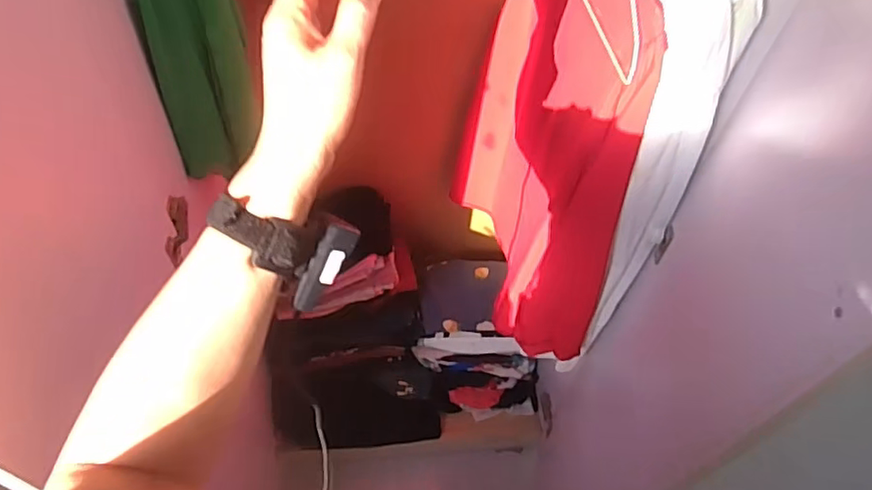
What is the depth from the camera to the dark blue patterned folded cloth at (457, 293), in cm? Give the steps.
Edges: (419, 287), (502, 287)
Physical size across the line of sight ≈ 20.2 cm
Size in pixels = 502 − 419 = 83 px
Focal length ≈ 580 px
Depth = focal length × physical size / size in pixels = 580 × 20.2 / 83 = 141.2 cm
